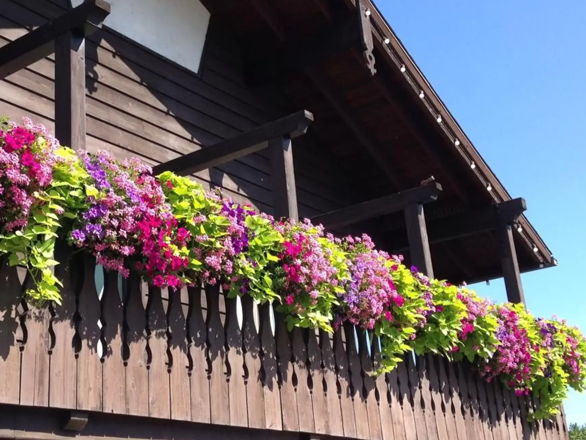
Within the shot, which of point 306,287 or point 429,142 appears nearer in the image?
point 306,287

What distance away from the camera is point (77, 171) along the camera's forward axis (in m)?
4.97

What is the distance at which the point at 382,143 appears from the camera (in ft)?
38.7

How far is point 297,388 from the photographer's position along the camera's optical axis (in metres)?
6.76

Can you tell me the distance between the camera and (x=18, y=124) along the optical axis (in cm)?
754

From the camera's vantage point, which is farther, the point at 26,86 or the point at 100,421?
the point at 26,86

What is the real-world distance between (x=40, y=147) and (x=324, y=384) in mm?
3249

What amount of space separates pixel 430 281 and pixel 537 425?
289 cm

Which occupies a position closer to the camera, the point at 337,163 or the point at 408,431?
the point at 408,431

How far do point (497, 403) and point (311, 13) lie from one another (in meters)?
4.64

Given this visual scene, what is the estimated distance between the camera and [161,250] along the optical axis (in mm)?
5443

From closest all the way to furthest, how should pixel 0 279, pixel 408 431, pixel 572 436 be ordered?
pixel 0 279, pixel 408 431, pixel 572 436

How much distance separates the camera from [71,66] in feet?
18.9

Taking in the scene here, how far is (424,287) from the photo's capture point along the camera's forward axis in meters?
8.23

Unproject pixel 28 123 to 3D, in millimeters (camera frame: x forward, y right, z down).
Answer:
(4837, -1433, -522)

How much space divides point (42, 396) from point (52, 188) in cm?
111

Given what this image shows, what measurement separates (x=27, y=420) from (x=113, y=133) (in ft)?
13.3

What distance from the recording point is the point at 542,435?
1049cm

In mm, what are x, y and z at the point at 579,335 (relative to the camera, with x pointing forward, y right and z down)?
(10610, 3179, 1278)

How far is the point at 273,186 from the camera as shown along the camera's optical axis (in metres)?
7.64

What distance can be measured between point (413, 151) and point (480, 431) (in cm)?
395

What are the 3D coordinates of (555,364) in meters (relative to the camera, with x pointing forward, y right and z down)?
(10.15, 2.79, 1.53)

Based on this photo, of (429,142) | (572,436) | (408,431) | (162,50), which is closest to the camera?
(408,431)
